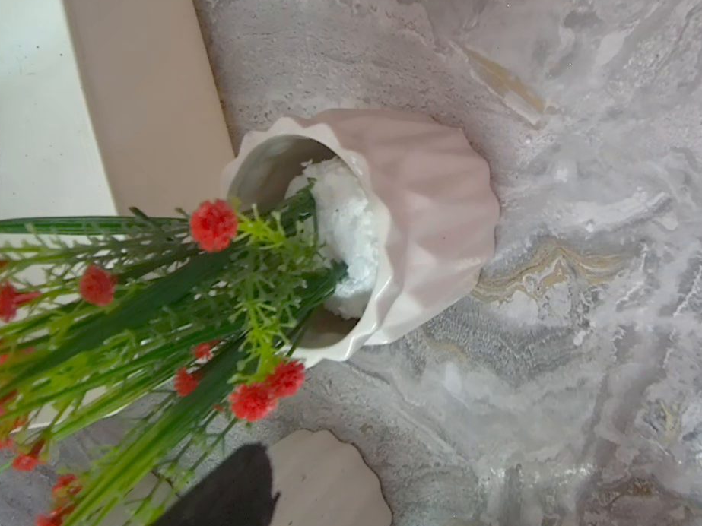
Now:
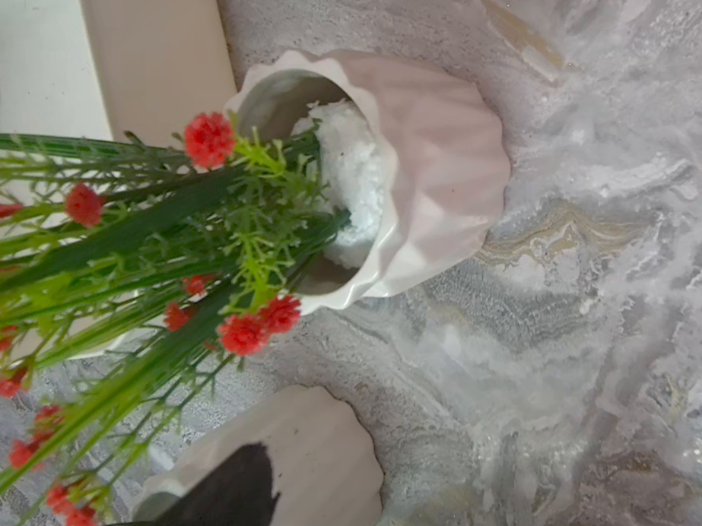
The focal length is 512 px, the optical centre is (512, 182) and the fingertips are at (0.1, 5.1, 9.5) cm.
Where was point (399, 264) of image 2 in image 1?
[397, 312]
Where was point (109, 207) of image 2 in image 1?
[120, 284]
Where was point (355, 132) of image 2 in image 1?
[348, 189]
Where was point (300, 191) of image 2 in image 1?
[298, 256]
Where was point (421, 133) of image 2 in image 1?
[411, 187]
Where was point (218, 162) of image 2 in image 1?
[223, 243]
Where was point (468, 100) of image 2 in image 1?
[455, 148]
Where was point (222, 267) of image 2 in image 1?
[228, 332]
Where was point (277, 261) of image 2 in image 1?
[280, 323]
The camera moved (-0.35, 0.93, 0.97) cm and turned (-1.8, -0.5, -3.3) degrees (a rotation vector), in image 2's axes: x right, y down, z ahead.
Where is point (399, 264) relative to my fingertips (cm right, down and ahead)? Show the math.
Match in image 1: (397, 312)
Lens distortion: small, but non-square pixels can throw off triangulation
Depth by eye ≈ 17.9 cm
Right of the camera ≈ -4.0 cm
Down from the camera ≈ 2.7 cm
Offset = (right, down, depth) − fingertips = (-4.0, 2.7, 17.9) − (0.1, 5.1, 9.5) = (-4.1, -2.4, 8.4) cm
Between the fingers? no
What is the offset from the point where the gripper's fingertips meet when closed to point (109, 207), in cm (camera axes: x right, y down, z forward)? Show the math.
Match in image 1: (120, 284)
Lens distortion: small, but non-square pixels can throw off triangulation
Depth by eye ≈ 13.0 cm
Right of the camera = (x − centre x) × depth ÷ focal length = (109 − 512) × 13.0 ÷ 512 = -10.2 cm
Down from the camera = (y − centre y) × depth ÷ focal length = (207 − 182) × 13.0 ÷ 512 = 0.6 cm
Offset = (right, down, depth) − fingertips = (-10.2, 0.6, 13.0) − (0.1, 5.1, 9.5) = (-10.3, -4.5, 3.5) cm
Between the fingers? no
